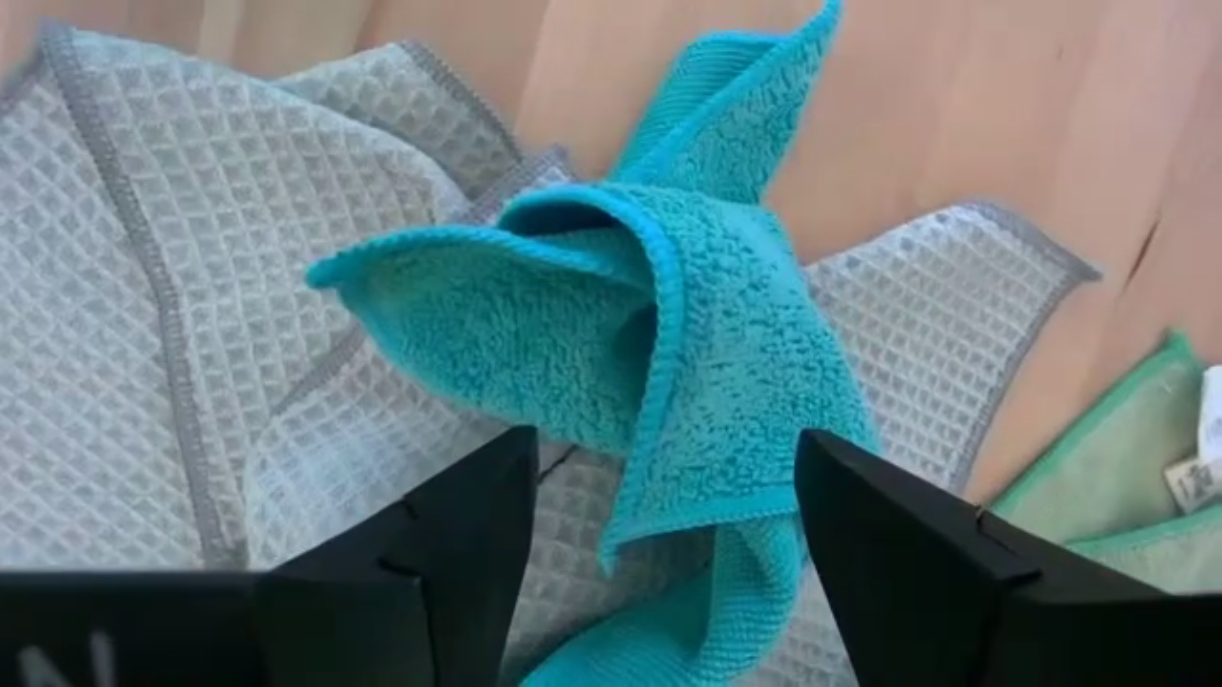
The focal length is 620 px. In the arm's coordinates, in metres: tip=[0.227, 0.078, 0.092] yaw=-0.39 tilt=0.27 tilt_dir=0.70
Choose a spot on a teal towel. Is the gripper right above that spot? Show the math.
Teal towel: at (707, 374)
Going straight down, the gripper lands at: (654, 432)
Offset right in the image ~ 0.012 m
Offset up in the image ~ 0.011 m
Image right, in the arm's axes = (cos(yaw), sin(yaw)) = (cos(-0.39), sin(-0.39)) = (0.925, -0.380)
Image up, in the arm's axes = (-sin(yaw), cos(yaw)) = (0.380, 0.925)
Move = offset right * image right + offset up * image up = 0.012 * (0.925, -0.380) + 0.011 * (0.380, 0.925) = (0.015, 0.006) m
New position = tip + move = (0.227, 0.078) + (0.015, 0.006) = (0.242, 0.084) m
Distance to move = sqrt(0.015**2 + 0.006**2) = 0.016 m
Lined up (within 0.02 m)? 0.016 < 0.02, so yes
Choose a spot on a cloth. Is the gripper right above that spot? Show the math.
Cloth: at (1093, 499)
Going straight down, the gripper lands at: (654, 432)
Offset right in the image ~ 0.195 m
Offset up in the image ~ -0.056 m
Image right, in the arm's axes = (cos(yaw), sin(yaw)) = (cos(-0.39), sin(-0.39)) = (0.925, -0.380)
Image up, in the arm's axes = (-sin(yaw), cos(yaw)) = (0.380, 0.925)
Move = offset right * image right + offset up * image up = 0.195 * (0.925, -0.380) + (-0.056) * (0.380, 0.925) = (0.159, -0.126) m
New position = tip + move = (0.227, 0.078) + (0.159, -0.126) = (0.386, -0.048) m
Distance to move = sqrt(0.159**2 + (-0.126)**2) = 0.203 m
Lined up (within 0.02 m)? 0.203 >= 0.02, so no
